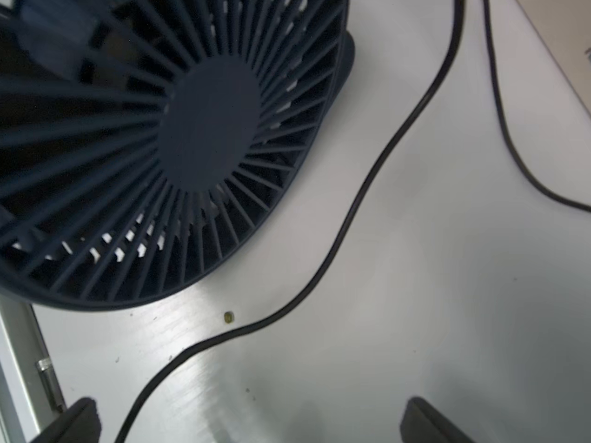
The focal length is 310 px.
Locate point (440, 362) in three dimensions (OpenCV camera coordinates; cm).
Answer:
(6.1, 5.7, 14.4)

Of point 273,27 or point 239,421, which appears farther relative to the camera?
point 239,421

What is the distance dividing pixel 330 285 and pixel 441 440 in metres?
0.076

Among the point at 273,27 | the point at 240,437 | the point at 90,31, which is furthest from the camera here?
the point at 240,437

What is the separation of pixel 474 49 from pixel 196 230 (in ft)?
0.539

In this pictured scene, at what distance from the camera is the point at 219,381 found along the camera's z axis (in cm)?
14.1

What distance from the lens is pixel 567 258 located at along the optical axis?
154 mm

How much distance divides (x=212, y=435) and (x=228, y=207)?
9.9 centimetres

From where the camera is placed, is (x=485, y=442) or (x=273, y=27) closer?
(x=273, y=27)

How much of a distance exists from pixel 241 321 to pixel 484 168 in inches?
5.22

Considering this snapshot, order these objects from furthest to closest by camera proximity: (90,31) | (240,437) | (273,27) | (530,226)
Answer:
(530,226) → (240,437) → (273,27) → (90,31)

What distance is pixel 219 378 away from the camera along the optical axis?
0.463 feet

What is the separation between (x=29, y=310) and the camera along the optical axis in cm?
14.9

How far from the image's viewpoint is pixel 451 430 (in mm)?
82

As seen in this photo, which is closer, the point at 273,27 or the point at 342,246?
the point at 273,27

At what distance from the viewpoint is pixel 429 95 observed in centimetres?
17.2

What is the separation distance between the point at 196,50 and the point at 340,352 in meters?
0.125

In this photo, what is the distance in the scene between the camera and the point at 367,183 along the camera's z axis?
0.162 meters

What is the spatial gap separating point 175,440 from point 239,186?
0.114m

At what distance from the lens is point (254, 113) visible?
0.322 feet

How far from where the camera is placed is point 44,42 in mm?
52

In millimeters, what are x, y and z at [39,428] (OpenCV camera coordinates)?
(-127, 96, 134)

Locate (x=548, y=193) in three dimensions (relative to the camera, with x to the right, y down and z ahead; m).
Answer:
(0.110, -0.011, 0.158)
